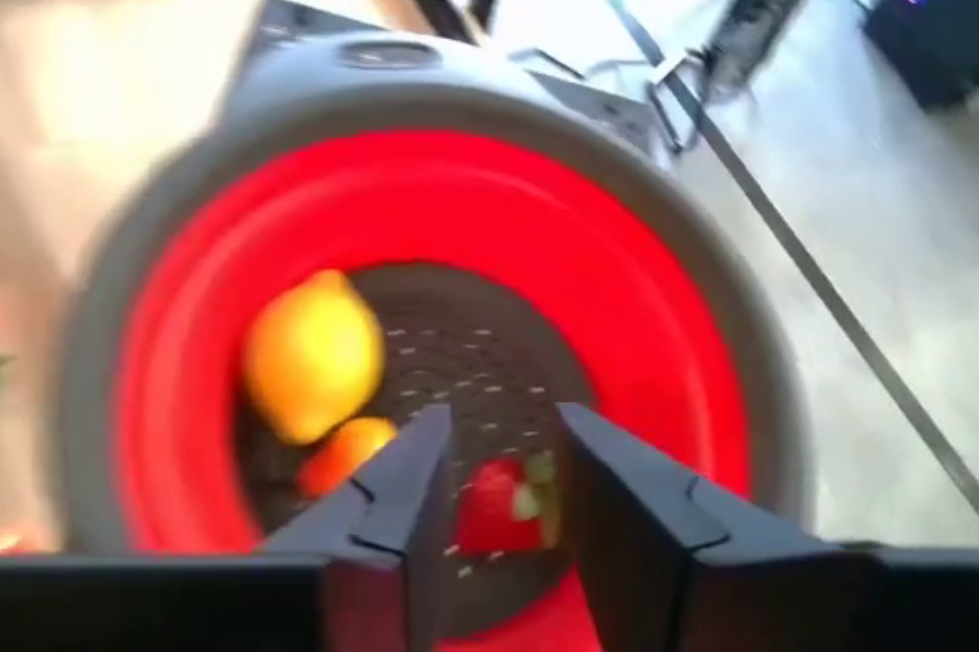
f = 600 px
Operator: Does reaching the small orange fruit mean moving the hand left or right?
Robot: Left, judging by the image.
Operator: What forward distance along the gripper's axis separates the fingertips from the small orange fruit?
Robot: About 6.4 cm along the axis.
Operator: is the red bowl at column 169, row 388 more right than the gripper fingers
Answer yes or no.
Robot: No.
Operator: Which way, up or down in its own camera frame, should the end effector shift to point directly at the small orange fruit?
Robot: Direction: down.
Operator: What is the depth gap between the gripper fingertips and the red bowl, along the approach direction only?
Robot: Looks like 4.7 cm.
